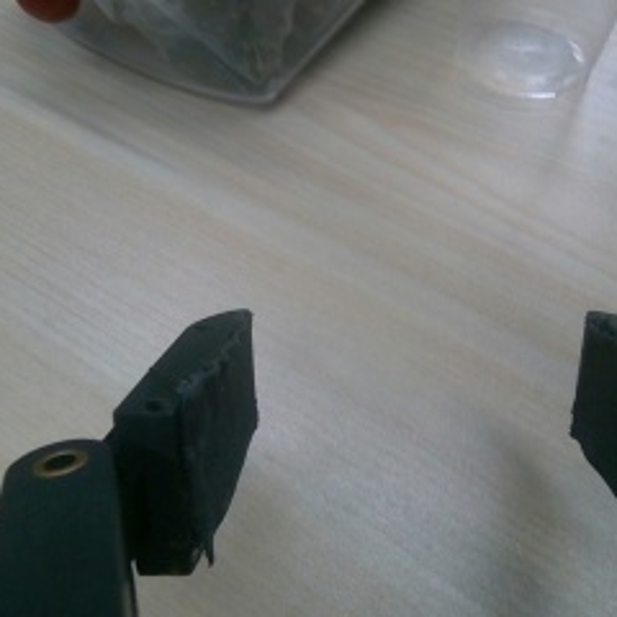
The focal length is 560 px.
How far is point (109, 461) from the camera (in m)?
0.061
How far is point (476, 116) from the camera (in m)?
0.181
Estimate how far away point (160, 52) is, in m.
0.166
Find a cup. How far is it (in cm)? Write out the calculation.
Pixel: (533, 42)
Opposite edges: (458, 50), (600, 50)
Apparent size = 600 - 458 = 142 px
Actual size ≈ 4.6 cm
Distance from the camera = focal length × actual size / apparent size = 560 × 4.6 / 142 = 18.1 cm
